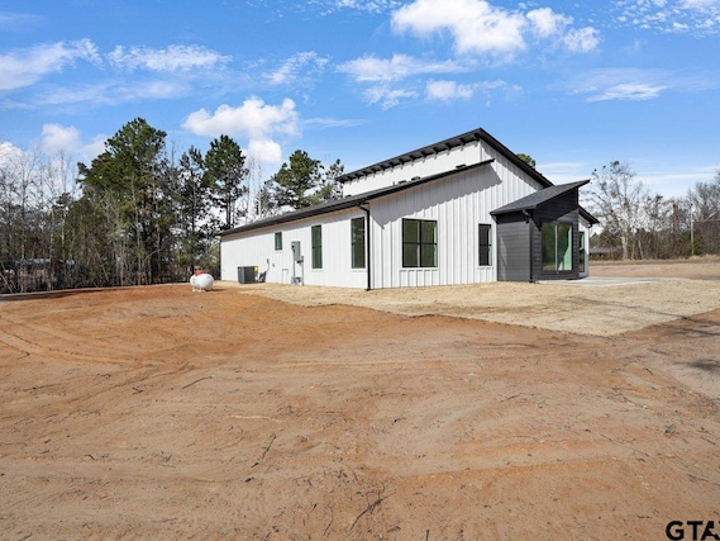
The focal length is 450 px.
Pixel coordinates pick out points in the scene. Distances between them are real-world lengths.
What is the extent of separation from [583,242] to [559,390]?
18725mm

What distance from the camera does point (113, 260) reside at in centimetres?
2529

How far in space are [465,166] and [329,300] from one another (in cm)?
821

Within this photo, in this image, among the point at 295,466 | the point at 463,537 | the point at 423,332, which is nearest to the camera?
the point at 463,537

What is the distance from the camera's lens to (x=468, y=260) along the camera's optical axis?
17.2 metres

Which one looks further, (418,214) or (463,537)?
(418,214)

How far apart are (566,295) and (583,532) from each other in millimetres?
10994

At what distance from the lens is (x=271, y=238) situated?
71.1ft

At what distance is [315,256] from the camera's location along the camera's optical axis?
58.9 feet

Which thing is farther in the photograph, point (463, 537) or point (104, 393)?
point (104, 393)

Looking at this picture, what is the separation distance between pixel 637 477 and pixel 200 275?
54.2 feet

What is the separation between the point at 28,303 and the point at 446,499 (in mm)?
15381

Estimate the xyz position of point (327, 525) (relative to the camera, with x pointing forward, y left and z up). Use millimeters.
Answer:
(2201, 159, -1239)

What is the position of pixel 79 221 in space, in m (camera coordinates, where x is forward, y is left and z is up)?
(24.46, 15.04, 2.65)

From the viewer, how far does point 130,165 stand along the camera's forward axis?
93.2ft

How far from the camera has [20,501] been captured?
249 centimetres

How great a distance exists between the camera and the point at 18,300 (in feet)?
48.7

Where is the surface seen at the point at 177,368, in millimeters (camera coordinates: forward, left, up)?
(5350, 2141, -1146)

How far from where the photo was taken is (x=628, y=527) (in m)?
2.09

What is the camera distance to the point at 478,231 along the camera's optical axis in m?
17.6

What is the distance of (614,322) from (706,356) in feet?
8.09

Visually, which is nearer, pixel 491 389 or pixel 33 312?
pixel 491 389

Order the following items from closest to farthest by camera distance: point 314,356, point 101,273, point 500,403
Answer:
1. point 500,403
2. point 314,356
3. point 101,273
